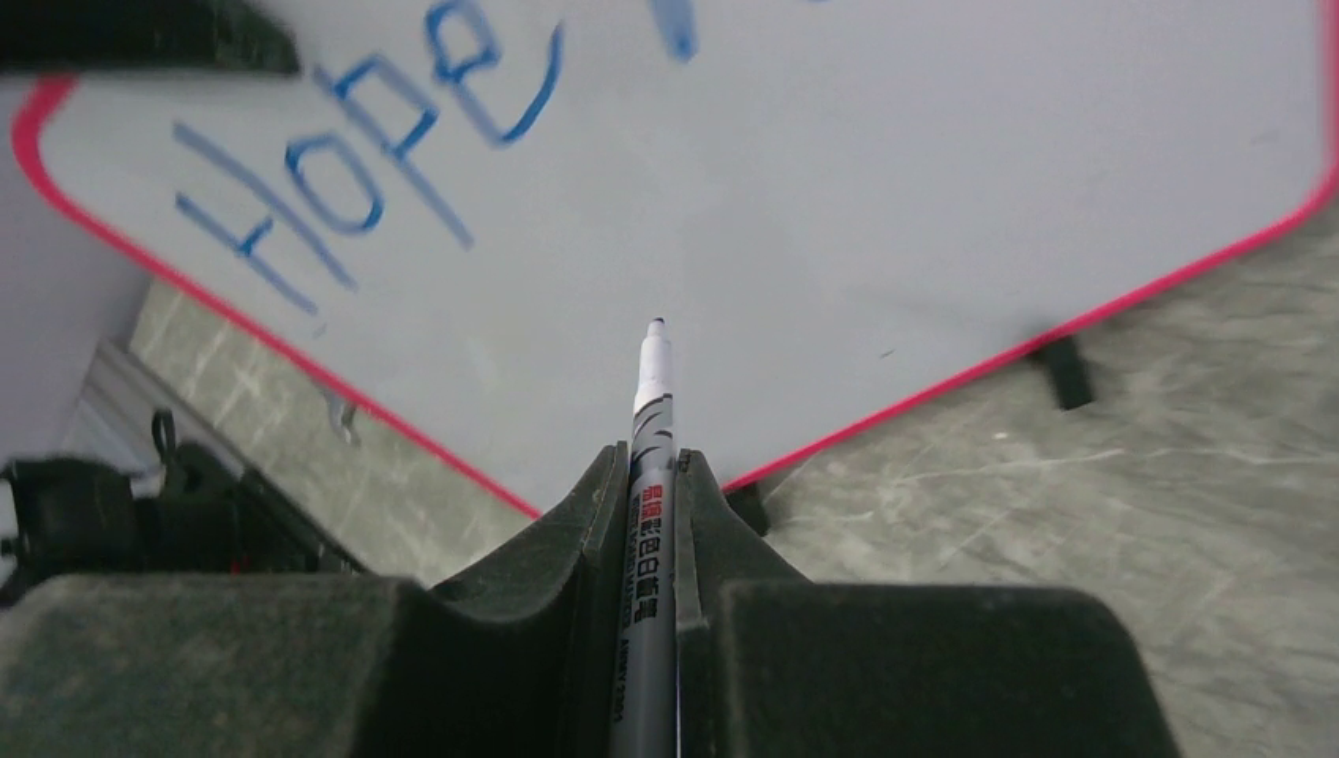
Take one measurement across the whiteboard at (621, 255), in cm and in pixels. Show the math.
True size ~ 38.9 cm
Opposite edges: (131, 255), (1232, 255)
Size in pixels = 1232 - 131 = 1101 px
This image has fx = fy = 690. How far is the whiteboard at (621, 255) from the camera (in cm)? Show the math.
Depth = focal length * true size / size in pixels = 690 * 38.9 / 1101 = 24.4 cm
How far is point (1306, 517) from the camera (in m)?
0.249
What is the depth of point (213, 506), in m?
0.503
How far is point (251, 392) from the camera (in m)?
0.550
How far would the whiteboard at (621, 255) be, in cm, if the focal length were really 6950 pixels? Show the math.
Depth = focal length * true size / size in pixels = 6950 * 38.9 / 1101 = 245.6 cm
